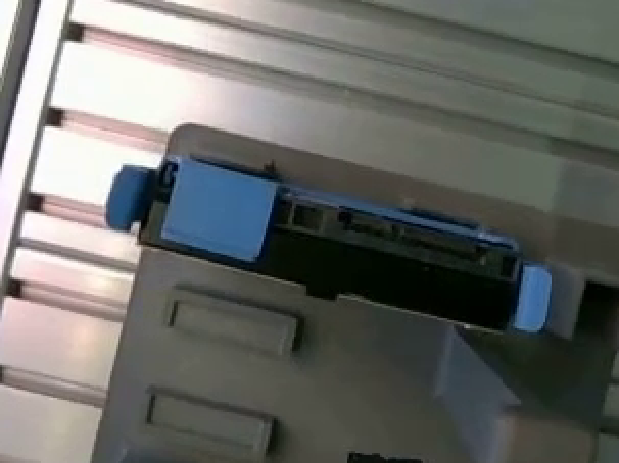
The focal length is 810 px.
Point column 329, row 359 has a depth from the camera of 363 millimetres.
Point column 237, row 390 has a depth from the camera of 364 millimetres.
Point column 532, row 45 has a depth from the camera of 361 millimetres.
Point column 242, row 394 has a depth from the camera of 364 millimetres.
